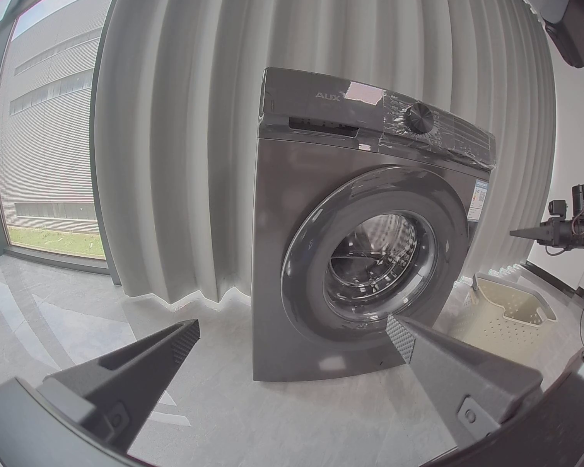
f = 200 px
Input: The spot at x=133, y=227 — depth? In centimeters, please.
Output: Around 70.5 cm
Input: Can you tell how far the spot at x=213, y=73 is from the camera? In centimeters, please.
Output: Around 51.3 cm
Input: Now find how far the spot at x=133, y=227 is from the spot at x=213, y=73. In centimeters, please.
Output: Around 67.8 cm
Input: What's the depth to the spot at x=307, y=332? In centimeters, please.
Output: Around 44.6 cm
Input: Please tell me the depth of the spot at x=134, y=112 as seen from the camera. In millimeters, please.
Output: Around 527 mm
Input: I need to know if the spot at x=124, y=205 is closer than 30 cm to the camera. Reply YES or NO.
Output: NO
